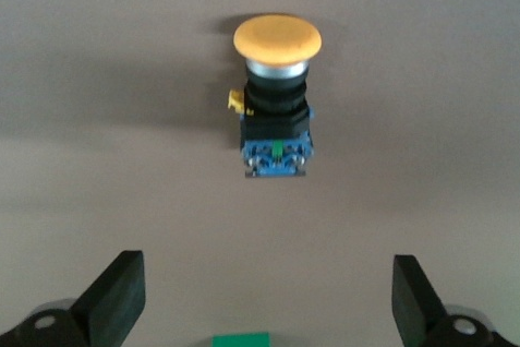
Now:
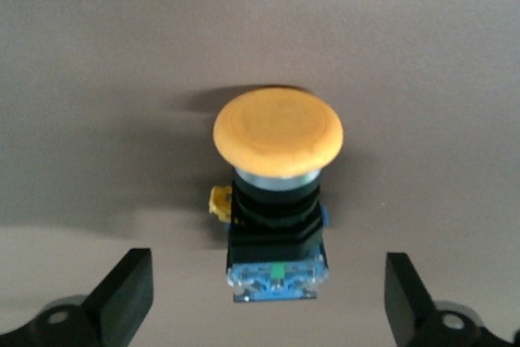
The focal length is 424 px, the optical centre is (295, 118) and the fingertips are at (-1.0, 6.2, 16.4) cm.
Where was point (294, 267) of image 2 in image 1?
[289, 147]
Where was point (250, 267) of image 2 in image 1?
[257, 145]
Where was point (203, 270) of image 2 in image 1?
[221, 168]
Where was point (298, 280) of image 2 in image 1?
[292, 159]
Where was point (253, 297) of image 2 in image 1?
[259, 172]
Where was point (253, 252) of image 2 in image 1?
[260, 132]
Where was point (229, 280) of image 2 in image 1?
[242, 158]
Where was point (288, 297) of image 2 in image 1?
[285, 173]
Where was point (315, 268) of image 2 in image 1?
[304, 148]
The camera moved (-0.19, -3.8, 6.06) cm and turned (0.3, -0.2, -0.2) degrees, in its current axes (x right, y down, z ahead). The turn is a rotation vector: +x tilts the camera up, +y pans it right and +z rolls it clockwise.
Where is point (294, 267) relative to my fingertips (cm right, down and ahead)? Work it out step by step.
Match in image 1: (289, 147)
Lens distortion: small
Corrected for the turn = (289, 147) rotated by (-0.3, 0.2, 0.2) degrees = (290, 149)
Shift in y = 149 − 267 = -118 px
Pixels from centre = 149 − 118 = 31 px
Depth = (focal length × move down − pixels from centre × move ahead) ÷ shift = (424 × (-3.8) − 31 × 6.06) ÷ (-118) = (-1611.2 − 187.86) ÷ (-118) = -1799.06 ÷ (-118) = 15.2 cm
Right of the camera = (x − centre x) × depth ÷ focal length = (294 − 295) × 15.2 ÷ 424 = 0.0 cm
Down from the camera = (y − centre y) × depth ÷ focal length = (267 − 118) × 15.2 ÷ 424 = 5.3 cm
From the fingertips = (right, down, depth) − fingertips = (0.0, 5.3, 15.2) − (-1.0, 6.2, 16.4) = (1.0, -0.9, -1.2) cm
Between the fingers? yes
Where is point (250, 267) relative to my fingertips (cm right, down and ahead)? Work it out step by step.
Match in image 1: (257, 145)
Lens distortion: small
Corrected for the turn = (257, 145) rotated by (-0.3, 0.2, 0.2) degrees = (258, 147)
Shift in y = 147 − 267 = -120 px
Pixels from centre = 147 − 118 = 29 px
Depth = (focal length × move down − pixels from centre × move ahead) ÷ shift = (424 × (-3.8) − 29 × 6.06) ÷ (-120) = (-1611.2 − 175.74) ÷ (-120) = -1786.94 ÷ (-120) = 14.9 cm
Right of the camera = (x − centre x) × depth ÷ focal length = (250 − 295) × 14.9 ÷ 424 = -1.6 cm
Down from the camera = (y − centre y) × depth ÷ focal length = (267 − 118) × 14.9 ÷ 424 = 5.2 cm
From the fingertips = (right, down, depth) − fingertips = (-1.6, 5.2, 14.9) − (-1.0, 6.2, 16.4) = (-0.6, -1.0, -1.5) cm
Between the fingers? maybe
